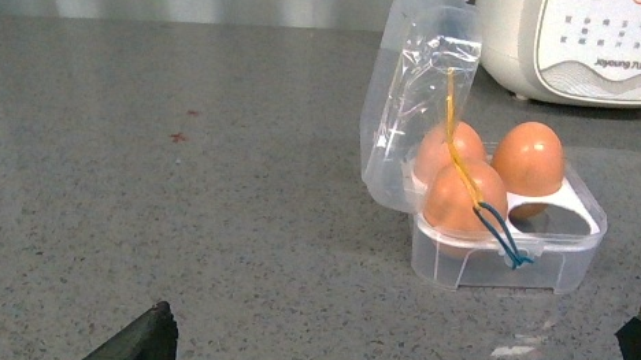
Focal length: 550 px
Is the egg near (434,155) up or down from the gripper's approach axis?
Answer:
down
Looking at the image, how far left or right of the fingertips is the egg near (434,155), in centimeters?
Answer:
3.6 to the right
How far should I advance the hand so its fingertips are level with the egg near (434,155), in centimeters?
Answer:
18.4
